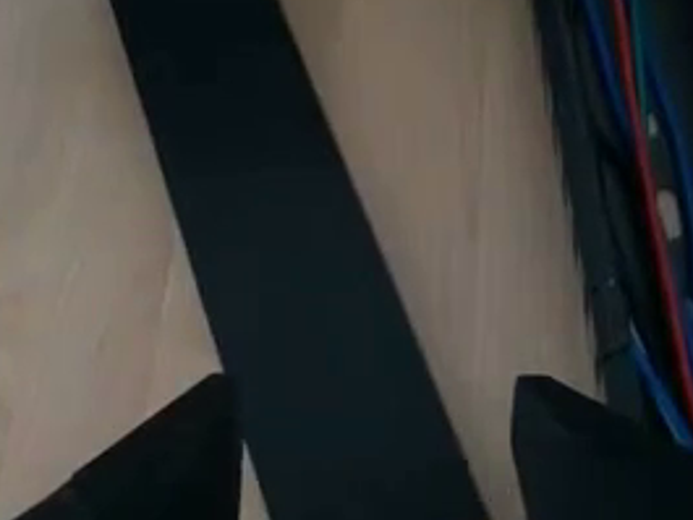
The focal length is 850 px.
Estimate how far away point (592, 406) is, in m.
0.096
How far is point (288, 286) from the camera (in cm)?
23.1
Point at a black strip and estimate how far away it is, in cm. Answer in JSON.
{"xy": [356, 453], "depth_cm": 21.2}
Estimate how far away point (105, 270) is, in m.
0.251
